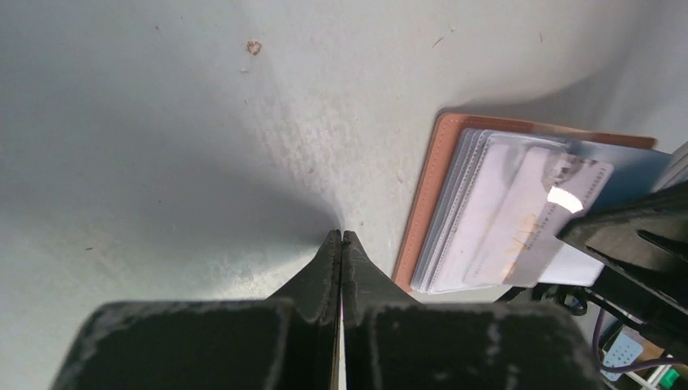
Along the camera's viewing axis, point (419, 179) is 16.6 cm out.
The photo places point (654, 67) at a depth of 25.9 cm.
The distance between the lens and point (176, 218) is 10.9 cm.
Comparing point (422, 140) and point (309, 279), the more distant object is point (422, 140).
The range from the camera to point (136, 165) is 9.6 cm.
A string stretched from point (309, 279) to point (176, 218) would measure 5.0 cm.
The scene depth at point (445, 196) is 17.3 cm.
The distance separating point (136, 165) and point (419, 179) is roughly 11.6 cm.
